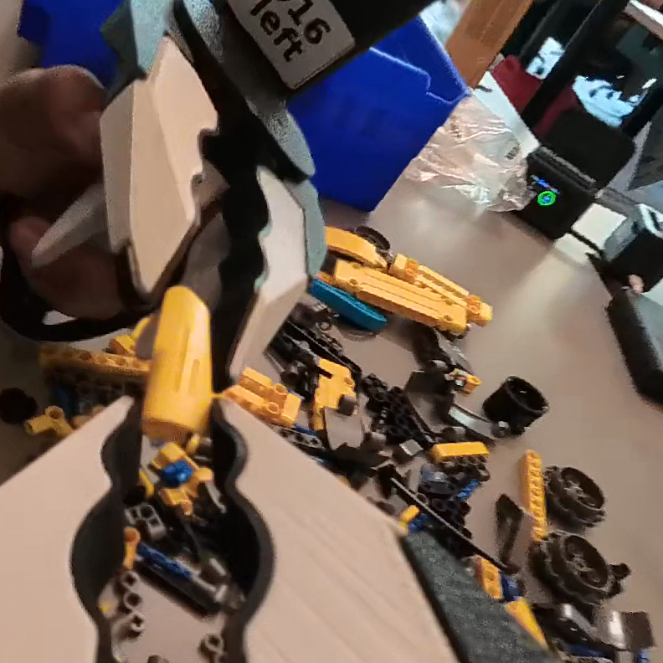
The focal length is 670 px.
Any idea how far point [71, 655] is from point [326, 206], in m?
About 0.502 meters
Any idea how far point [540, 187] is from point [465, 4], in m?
About 0.304 meters
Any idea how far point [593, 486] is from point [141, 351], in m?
About 0.292 meters
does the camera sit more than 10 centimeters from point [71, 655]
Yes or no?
No
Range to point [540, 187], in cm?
About 73.1 centimeters
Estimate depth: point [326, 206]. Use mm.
About 553 millimeters
